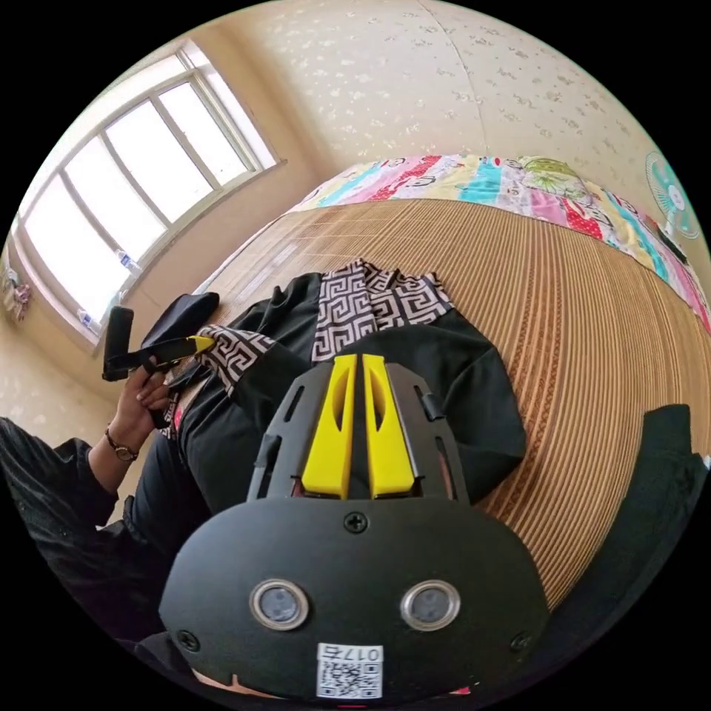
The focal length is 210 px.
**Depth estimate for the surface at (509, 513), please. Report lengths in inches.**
5.6 inches

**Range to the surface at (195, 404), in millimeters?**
361 millimeters

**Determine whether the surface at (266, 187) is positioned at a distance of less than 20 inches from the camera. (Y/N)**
N

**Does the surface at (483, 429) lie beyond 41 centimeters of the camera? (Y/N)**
N

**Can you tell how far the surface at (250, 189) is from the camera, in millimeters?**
1043 millimeters

